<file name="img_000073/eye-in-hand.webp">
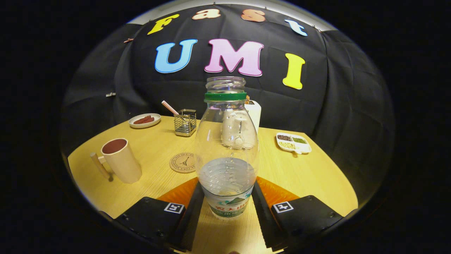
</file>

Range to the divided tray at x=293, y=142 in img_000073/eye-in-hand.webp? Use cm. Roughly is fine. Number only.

42

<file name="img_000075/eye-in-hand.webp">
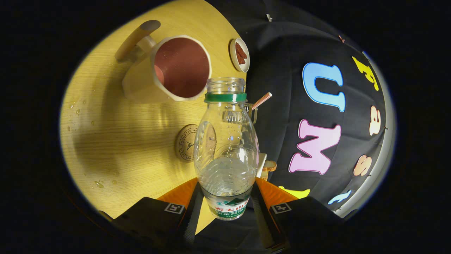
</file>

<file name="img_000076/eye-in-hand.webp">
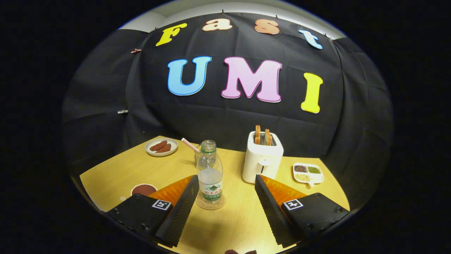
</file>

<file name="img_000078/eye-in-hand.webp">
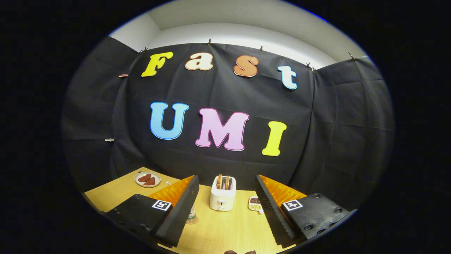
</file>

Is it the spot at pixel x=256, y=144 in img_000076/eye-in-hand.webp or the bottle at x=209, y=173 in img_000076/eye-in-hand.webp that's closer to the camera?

bottle at x=209, y=173 in img_000076/eye-in-hand.webp

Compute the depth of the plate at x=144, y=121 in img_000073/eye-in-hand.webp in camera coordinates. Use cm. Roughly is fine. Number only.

52

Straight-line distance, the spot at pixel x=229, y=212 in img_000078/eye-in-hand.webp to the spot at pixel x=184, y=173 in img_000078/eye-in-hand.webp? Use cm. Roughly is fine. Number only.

49

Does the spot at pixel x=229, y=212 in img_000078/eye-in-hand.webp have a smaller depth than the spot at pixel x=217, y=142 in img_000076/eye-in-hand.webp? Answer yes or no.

yes

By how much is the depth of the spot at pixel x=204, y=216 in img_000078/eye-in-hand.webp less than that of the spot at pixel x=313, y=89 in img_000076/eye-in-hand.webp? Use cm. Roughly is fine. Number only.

14

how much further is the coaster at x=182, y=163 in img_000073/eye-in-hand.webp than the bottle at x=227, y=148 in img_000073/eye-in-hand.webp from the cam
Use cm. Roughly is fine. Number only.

19

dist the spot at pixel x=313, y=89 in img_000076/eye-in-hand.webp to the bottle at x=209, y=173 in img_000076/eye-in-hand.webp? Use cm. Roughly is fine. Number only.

75

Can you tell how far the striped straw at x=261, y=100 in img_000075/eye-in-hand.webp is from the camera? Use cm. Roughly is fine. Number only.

28

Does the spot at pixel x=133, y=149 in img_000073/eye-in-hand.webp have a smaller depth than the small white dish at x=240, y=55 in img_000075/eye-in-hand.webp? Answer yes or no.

yes

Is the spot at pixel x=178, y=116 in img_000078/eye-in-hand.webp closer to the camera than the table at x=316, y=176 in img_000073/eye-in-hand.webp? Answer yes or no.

no

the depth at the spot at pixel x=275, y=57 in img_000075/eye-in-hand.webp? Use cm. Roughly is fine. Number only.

51

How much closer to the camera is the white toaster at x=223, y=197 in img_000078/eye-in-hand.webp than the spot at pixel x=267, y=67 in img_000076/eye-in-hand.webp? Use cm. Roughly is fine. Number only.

10

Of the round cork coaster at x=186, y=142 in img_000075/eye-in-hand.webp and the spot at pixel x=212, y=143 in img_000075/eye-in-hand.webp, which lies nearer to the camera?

spot at pixel x=212, y=143 in img_000075/eye-in-hand.webp

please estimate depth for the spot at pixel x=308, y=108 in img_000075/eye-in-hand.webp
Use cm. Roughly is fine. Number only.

50

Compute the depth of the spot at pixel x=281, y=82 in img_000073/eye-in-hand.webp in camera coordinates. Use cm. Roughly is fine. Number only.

59

